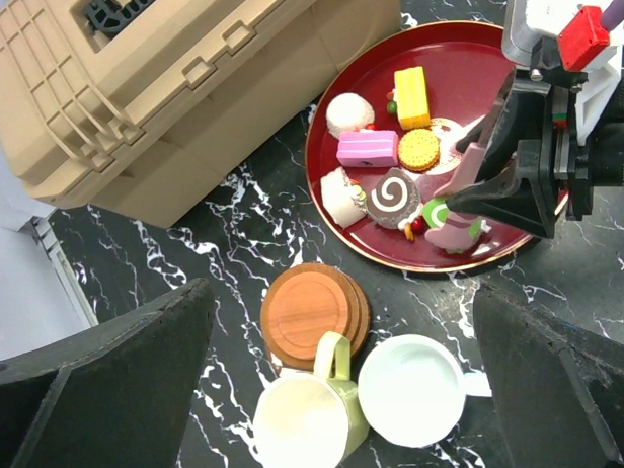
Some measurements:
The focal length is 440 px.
From this vantage point, how far off is the spot at pixel 319,237?
A: 51.7 cm B: 23.6 cm
A
Quick one: depth of the spot at pixel 370,320?
A: 45.2 cm B: 66.7 cm
A
What's the depth of the spot at pixel 17,319 in this frame?
A: 57.8 cm B: 12.7 cm C: 5.9 cm D: 27.1 cm
A
How far does the spot at pixel 319,237 sit from the spot at pixel 370,320?
A: 50.8 cm B: 11.9 cm C: 31.3 cm D: 19.3 cm
B
The spot at pixel 348,120: more than 30 cm from the lens or not?
A: No B: Yes
B
closest to cam between the spot at pixel 380,220 and the spot at pixel 257,436?
A: the spot at pixel 380,220 B: the spot at pixel 257,436
B
Say the depth of the spot at pixel 376,435.
A: 69.6 cm B: 43.2 cm C: 112.3 cm D: 26.8 cm
B
